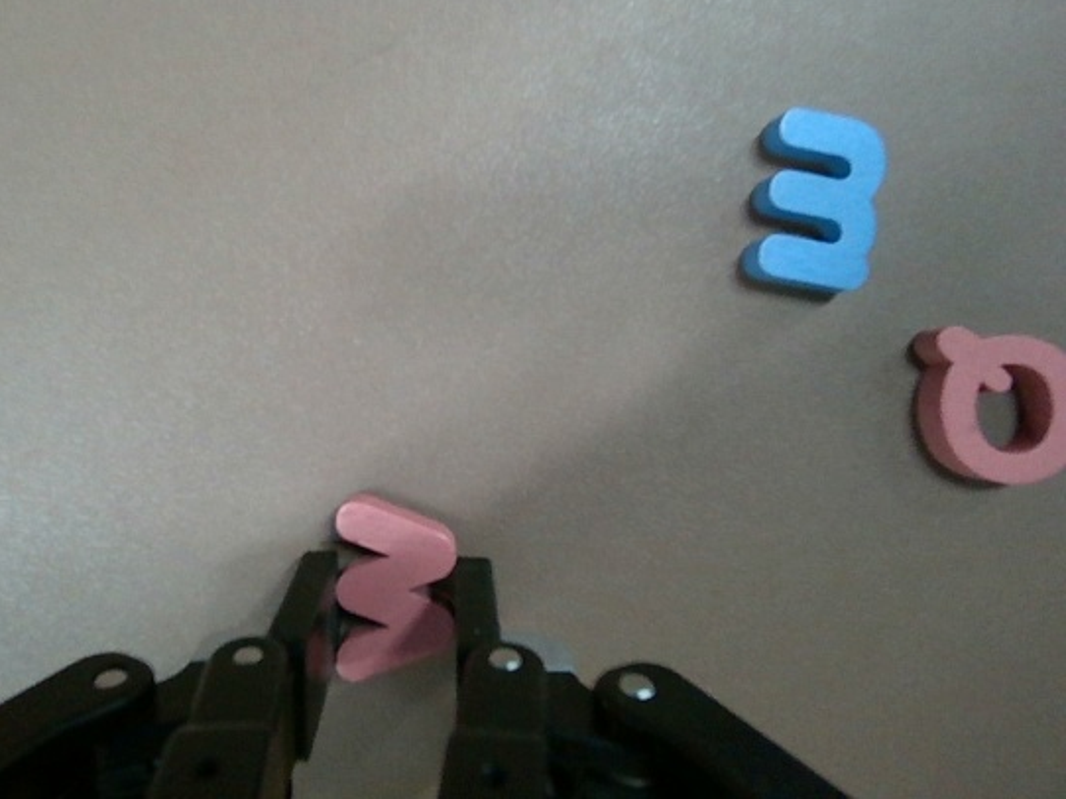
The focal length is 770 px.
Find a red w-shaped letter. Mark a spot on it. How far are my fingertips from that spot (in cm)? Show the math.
Where the fingertips would meet: pixel (394, 623), depth ~ 16.4 cm
Red w-shaped letter: pixel (392, 585), depth ~ 15.2 cm
Forward = object depth - fingertip depth = 15.2 - 16.4 = -1.2 cm
Right of the fingertips ~ 0.0 cm
Down from the fingertips ~ -1.2 cm
Total distance = sqrt(forward**2 + right**2 + down**2) = sqrt((-1.2)**2 + 0.0**2 + (-1.2)**2) = 1.7 cm
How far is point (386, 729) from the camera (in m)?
0.159
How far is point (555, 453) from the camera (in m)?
0.163
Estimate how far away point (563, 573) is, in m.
0.162
